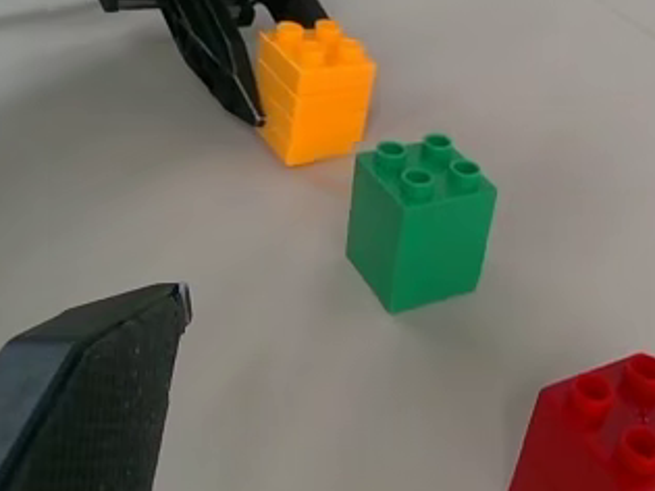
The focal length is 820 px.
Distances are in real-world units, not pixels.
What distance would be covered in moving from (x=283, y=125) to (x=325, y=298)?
0.259 ft

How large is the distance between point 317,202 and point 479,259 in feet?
0.240

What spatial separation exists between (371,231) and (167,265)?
7.0cm

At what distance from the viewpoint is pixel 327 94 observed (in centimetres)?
30.7

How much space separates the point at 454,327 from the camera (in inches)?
10.45

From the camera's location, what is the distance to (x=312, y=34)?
0.316 meters

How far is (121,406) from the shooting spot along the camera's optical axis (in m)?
0.083

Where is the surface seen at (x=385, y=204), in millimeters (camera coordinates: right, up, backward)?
(17, 12, -243)

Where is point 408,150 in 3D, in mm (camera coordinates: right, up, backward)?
(25, 29, -254)

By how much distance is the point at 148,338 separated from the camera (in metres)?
0.092

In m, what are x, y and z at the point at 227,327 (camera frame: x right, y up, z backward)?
(-0.030, -0.025, -0.258)

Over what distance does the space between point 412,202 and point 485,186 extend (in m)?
0.025

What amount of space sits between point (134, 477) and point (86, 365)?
0.057 feet

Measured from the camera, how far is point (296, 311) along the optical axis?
0.874 feet

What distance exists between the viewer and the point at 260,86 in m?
0.328

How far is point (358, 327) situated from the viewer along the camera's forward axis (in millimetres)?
262

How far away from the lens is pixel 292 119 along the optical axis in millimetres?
310

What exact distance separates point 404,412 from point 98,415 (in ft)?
0.550
